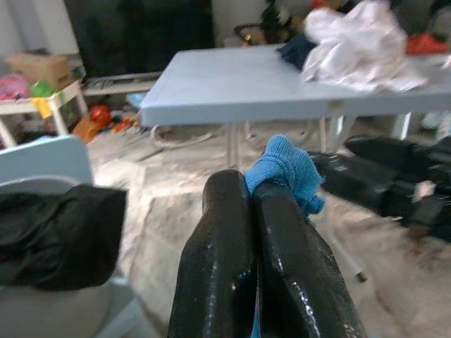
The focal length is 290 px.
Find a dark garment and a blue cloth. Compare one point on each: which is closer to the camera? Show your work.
Dark garment: at (60, 241), depth ~ 47.4 cm
Blue cloth: at (287, 165), depth ~ 9.6 cm
Depths: 9.6 < 47.4
Closer: blue cloth
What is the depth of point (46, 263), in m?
0.441
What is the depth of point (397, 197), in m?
0.162
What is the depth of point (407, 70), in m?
0.635
